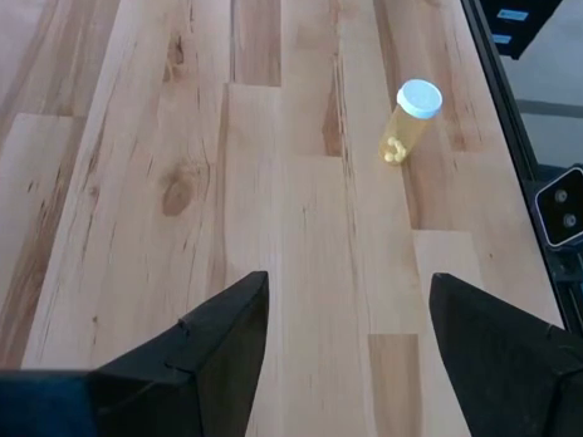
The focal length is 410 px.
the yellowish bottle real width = 2.4 cm
